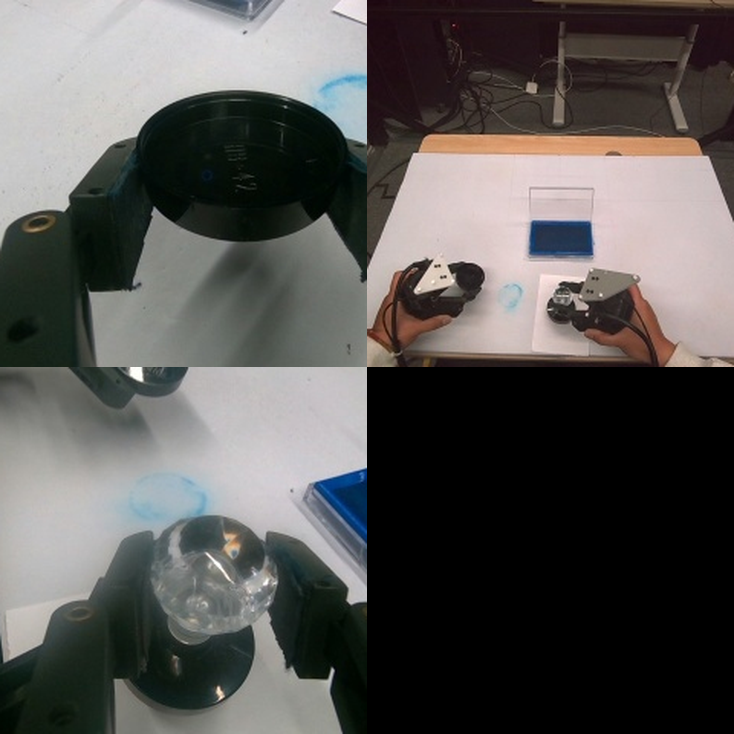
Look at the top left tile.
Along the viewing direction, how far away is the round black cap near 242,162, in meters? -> approximately 0.095 meters
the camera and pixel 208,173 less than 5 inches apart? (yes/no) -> yes
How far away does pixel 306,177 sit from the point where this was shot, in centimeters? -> approximately 8.5 centimeters
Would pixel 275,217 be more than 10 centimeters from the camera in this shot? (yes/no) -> no
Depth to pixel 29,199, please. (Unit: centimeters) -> approximately 16.9 centimeters
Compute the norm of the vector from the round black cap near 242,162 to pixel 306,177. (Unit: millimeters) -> approximately 19 millimeters
